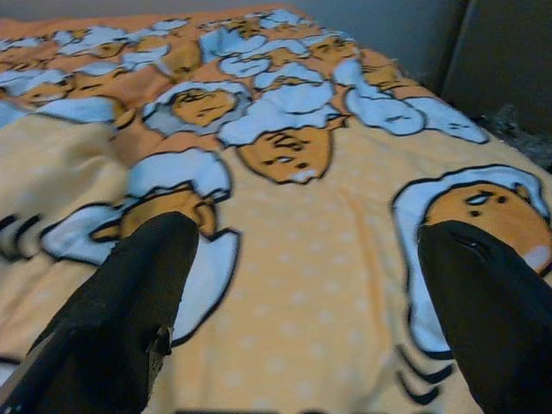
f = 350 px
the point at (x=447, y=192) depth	14.0 inches
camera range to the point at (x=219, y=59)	28.5 inches
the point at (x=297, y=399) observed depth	9.0 inches
